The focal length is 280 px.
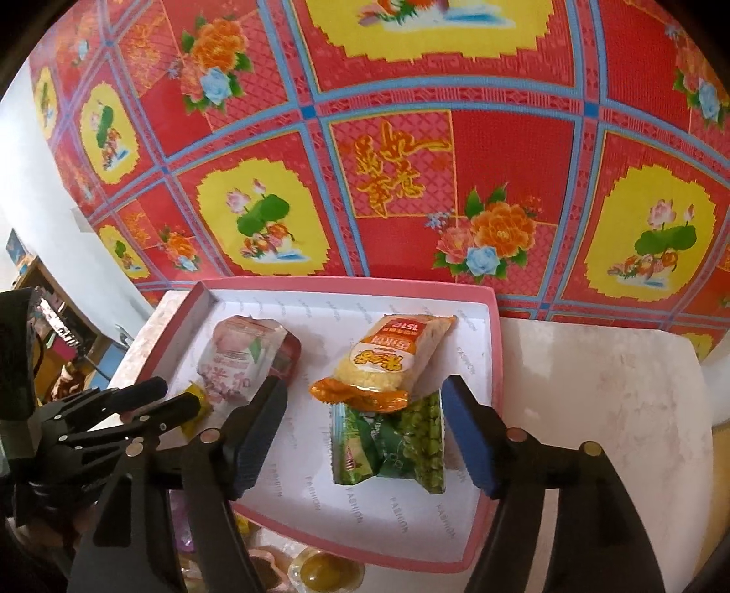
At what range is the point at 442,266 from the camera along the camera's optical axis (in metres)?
0.19

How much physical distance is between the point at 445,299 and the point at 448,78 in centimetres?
14.4

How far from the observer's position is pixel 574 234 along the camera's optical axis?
5.20 inches

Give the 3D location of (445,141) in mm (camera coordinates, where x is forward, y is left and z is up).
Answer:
(121, -41, 84)

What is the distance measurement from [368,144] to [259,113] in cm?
6.9

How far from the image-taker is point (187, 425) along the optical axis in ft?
0.57

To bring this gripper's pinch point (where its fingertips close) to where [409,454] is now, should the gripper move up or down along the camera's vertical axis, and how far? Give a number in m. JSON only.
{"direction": "down", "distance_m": 0.033}

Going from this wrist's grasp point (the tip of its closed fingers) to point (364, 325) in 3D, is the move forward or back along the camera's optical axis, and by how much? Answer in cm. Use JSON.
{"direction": "forward", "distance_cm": 8.7}

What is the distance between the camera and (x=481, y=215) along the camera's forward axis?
0.486ft

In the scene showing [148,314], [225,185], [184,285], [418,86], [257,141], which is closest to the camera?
[418,86]

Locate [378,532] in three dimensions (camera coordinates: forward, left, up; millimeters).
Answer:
(118, -7, -126)

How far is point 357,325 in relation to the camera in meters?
0.22

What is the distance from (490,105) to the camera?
9.8cm

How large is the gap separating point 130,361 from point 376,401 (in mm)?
317

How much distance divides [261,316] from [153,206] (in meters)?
0.16

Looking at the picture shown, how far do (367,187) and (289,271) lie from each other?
0.361ft

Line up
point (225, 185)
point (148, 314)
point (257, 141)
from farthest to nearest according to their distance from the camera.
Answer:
point (148, 314)
point (225, 185)
point (257, 141)

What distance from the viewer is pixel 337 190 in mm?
163

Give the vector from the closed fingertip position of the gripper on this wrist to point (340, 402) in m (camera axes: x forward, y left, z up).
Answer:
(0.007, 0.014, -0.012)

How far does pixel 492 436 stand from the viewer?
0.07 meters

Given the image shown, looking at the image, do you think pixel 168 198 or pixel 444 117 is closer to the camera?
pixel 444 117

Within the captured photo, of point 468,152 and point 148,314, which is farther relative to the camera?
point 148,314

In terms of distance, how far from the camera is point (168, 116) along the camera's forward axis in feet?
0.43

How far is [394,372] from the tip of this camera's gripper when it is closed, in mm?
15

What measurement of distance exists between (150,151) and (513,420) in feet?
1.11

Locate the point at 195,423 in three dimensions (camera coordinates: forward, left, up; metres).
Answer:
(0.181, 0.137, -0.094)

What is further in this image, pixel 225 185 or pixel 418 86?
pixel 225 185
